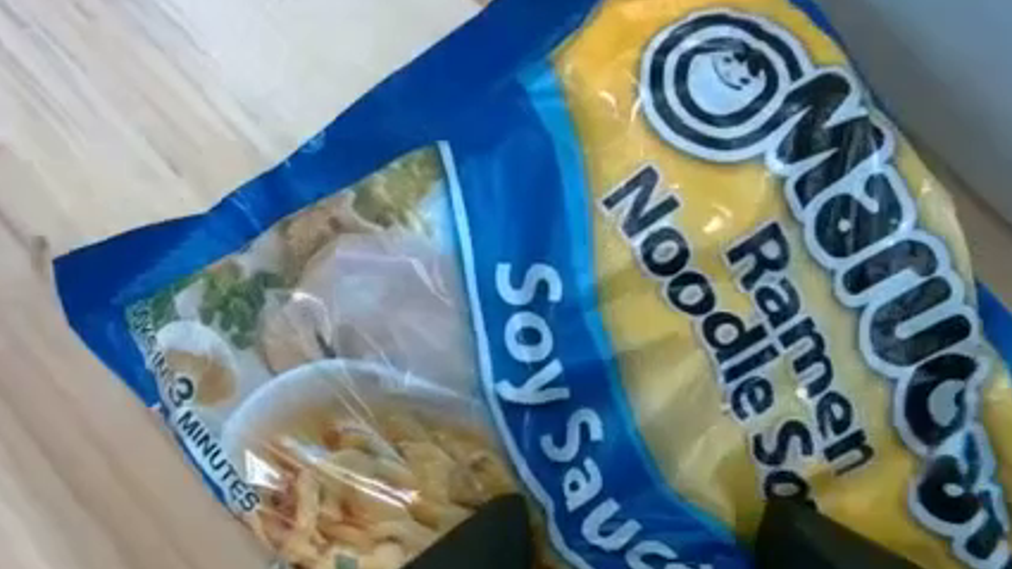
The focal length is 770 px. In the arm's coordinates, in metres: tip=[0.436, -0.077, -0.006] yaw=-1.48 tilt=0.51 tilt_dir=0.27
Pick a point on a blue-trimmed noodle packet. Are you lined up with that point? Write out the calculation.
Blue-trimmed noodle packet: at (613, 422)
Going straight down, the gripper lands at: (646, 531)
Gap right in the picture: about -0.004 m
Gap up in the picture: about 0.012 m
Picture right, in the arm's axes = (cos(yaw), sin(yaw)) = (cos(-1.48), sin(-1.48)) = (0.091, -0.996)
Picture up, in the arm's axes = (-sin(yaw), cos(yaw)) = (0.996, 0.091)
Move = gap right * picture right + gap up * picture up = -0.004 * (0.091, -0.996) + 0.012 * (0.996, 0.091) = (0.012, 0.005) m
Target = tip + move = (0.436, -0.077) + (0.012, 0.005) = (0.448, -0.072) m
Distance to move = sqrt(0.012^2 + 0.005^2) = 0.013 m
Lined up (within 0.02 m)? 0.013 < 0.02, so yes
